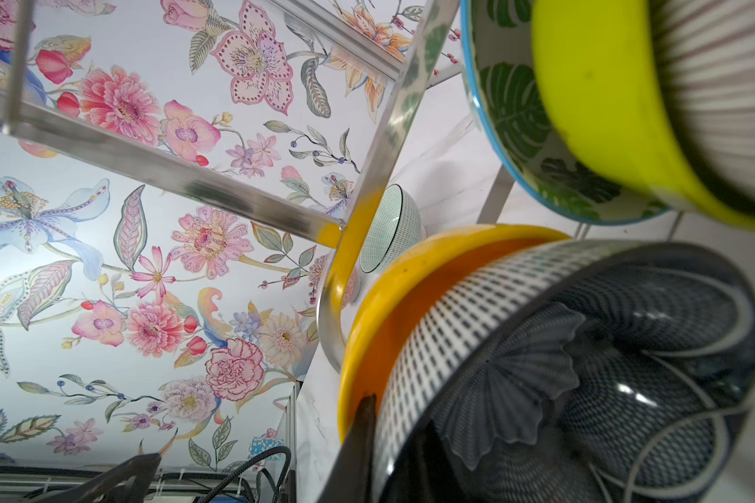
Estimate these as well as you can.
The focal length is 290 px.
- Which sideways direction should the gripper take to stay clear of the green-leaf white bowl at (589, 199)?
- Left.
- If the rack at (71, 143) stays put, does the gripper need to shift left to align with it? Reply YES or NO.
- YES.
- In the camera frame, which vertical direction should the end effector take to reach the rack at (71, 143): down or up?
- Up.
- Does a forward translation of 1 centimetre leave the gripper's fingertips short of the point level with the green-leaf white bowl at (589, 199)? Reply YES or NO.
- YES.
- Down or up — which way should the gripper shift in the frame to retreat from the green-leaf white bowl at (589, 199)?
- Down.
